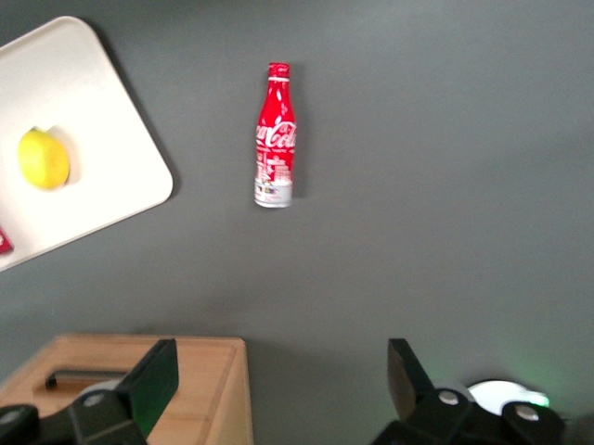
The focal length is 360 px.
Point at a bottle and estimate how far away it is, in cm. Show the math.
Pixel: (277, 125)
Edge pixels: (273, 207), (278, 62)
Apparent span = sqrt((278 - 273)**2 + (207 - 62)**2) = 145 px
True span ~ 18.5 cm
Depth = focal length * true span / apparent span = 360 * 18.5 / 145 = 45.9 cm
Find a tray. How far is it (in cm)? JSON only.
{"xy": [62, 88], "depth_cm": 48.1}
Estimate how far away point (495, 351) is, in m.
0.61
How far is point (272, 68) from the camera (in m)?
0.45
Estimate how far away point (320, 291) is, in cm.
57.7
